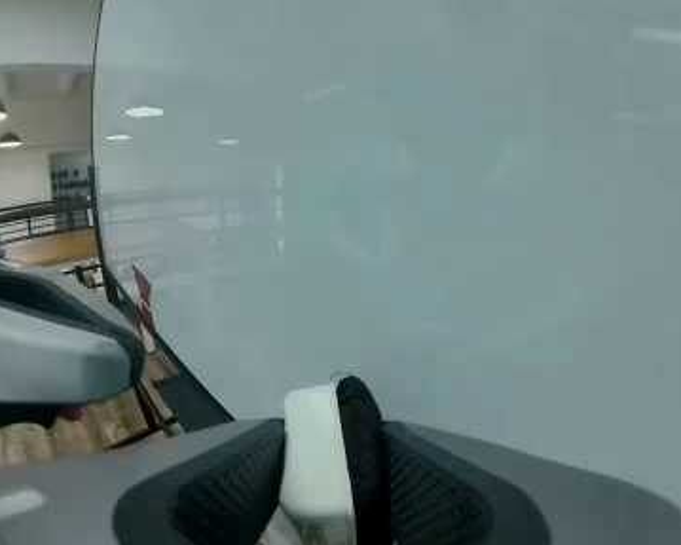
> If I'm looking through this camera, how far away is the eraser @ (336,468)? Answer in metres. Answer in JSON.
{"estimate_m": 0.081}
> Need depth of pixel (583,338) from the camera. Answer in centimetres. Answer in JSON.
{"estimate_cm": 7.5}
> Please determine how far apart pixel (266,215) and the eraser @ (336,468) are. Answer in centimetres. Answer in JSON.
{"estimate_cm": 13.6}
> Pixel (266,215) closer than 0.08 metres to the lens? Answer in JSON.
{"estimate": false}
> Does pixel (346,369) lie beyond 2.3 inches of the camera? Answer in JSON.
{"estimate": true}
